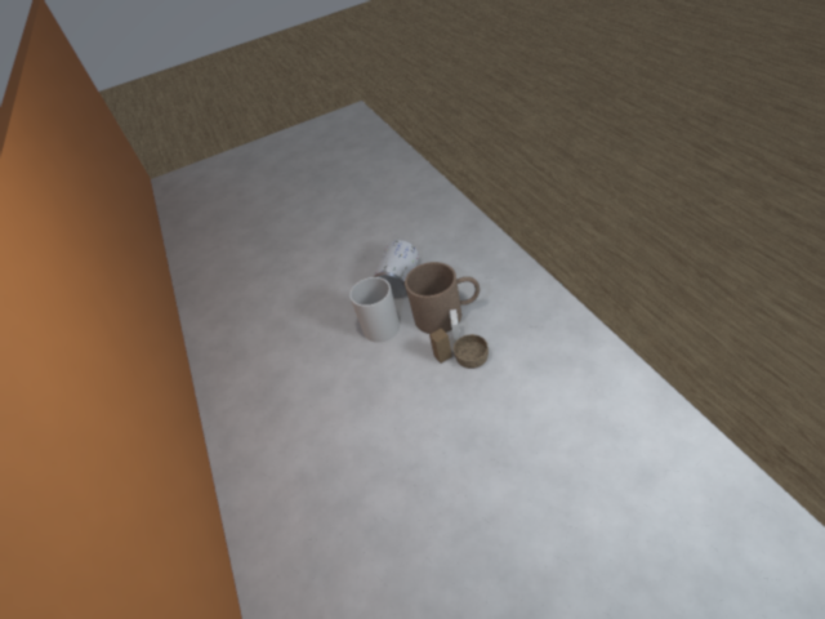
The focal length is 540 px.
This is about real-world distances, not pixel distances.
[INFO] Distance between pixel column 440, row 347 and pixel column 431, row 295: 9.5 centimetres
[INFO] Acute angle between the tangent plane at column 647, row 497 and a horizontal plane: 0 deg
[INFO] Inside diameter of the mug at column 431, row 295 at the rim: 8.9 centimetres
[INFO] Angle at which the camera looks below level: 45 deg
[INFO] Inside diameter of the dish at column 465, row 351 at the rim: 5.9 centimetres
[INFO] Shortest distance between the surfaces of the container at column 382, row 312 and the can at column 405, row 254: 4.5 centimetres
